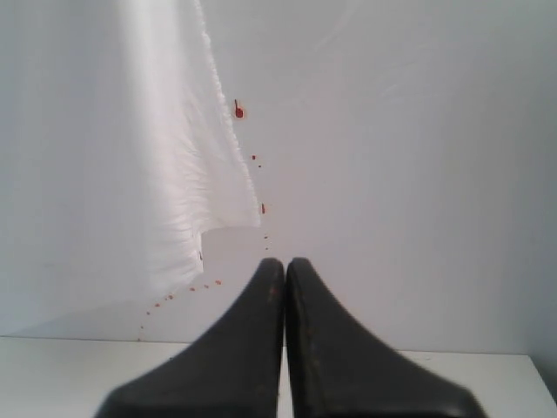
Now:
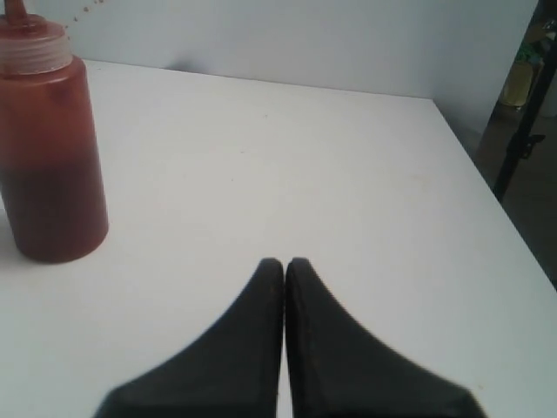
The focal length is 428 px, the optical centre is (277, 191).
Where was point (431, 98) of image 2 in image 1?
[524, 354]
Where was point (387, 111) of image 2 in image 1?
[479, 390]
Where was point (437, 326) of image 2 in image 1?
out of view
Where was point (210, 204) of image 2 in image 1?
out of view
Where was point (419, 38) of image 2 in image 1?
[497, 305]
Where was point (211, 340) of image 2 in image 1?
on the gripper
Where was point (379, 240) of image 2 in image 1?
out of view
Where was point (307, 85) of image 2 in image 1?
hidden
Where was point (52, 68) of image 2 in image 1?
out of view
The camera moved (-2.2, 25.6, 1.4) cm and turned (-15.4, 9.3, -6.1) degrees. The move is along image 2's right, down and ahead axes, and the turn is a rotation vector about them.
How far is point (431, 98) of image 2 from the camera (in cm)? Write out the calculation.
In image 1: (524, 354)
Lens distortion: small
Without the rotation = (524, 354) rotated by (15.4, -9.3, 6.1) degrees = (416, 243)
Disparity in y = 243 − 98 = 145 px
Pixels from centre = 243 − 191 = 52 px
Depth = (focal length × move down − pixels from centre × move ahead) ÷ disparity = (428 × 25.6 − 52 × 1.4) ÷ 145 = (10956.8 − 72.8) ÷ 145 = 10884 ÷ 145 = 75.1 cm
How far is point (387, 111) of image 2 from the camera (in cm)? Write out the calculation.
In image 1: (479, 390)
Lens distortion: small
Without the rotation = (479, 390) rotated by (15.4, -9.3, 6.1) degrees = (373, 270)
Disparity in y = 270 − 111 = 159 px
Pixels from centre = 270 − 191 = 79 px
Depth = (focal length × move down − pixels from centre × move ahead) ÷ disparity = (428 × 25.6 − 79 × 1.4) ÷ 159 = (10956.8 − 110.6) ÷ 159 = 10846.2 ÷ 159 = 68.2 cm
